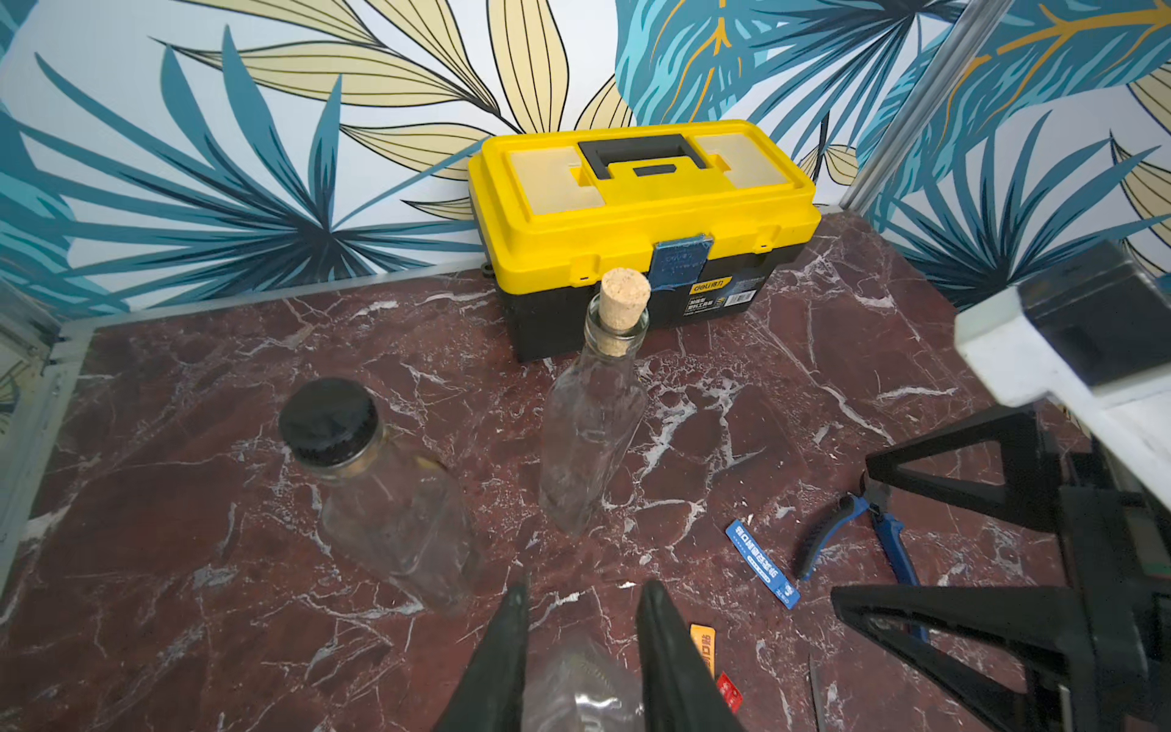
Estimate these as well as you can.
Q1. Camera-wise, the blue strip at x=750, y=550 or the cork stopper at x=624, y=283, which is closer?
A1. That's the cork stopper.

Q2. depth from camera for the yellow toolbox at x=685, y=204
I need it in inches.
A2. 15.4 inches, roughly.

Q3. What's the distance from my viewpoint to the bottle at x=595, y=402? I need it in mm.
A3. Estimated at 229 millimetres.

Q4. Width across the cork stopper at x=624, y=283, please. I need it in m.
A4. Maybe 0.021 metres.

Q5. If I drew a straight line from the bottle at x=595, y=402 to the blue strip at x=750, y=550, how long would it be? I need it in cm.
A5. ~27.6 centimetres

